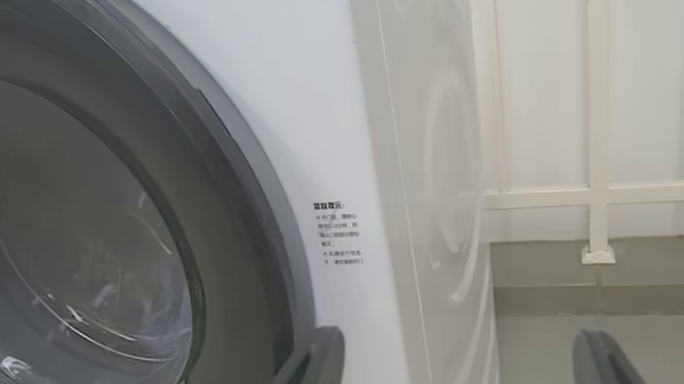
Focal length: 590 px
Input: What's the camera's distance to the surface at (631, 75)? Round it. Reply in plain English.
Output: It's about 1.24 metres away.
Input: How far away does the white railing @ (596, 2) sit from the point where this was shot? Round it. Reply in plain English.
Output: Roughly 1.14 metres from the viewpoint.
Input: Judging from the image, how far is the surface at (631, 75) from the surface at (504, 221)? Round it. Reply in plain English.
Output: It's about 0.44 metres.
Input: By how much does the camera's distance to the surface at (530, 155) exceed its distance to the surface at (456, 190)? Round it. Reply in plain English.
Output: Something like 0.75 metres.
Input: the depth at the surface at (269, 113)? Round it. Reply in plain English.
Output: I'd say 0.40 metres.
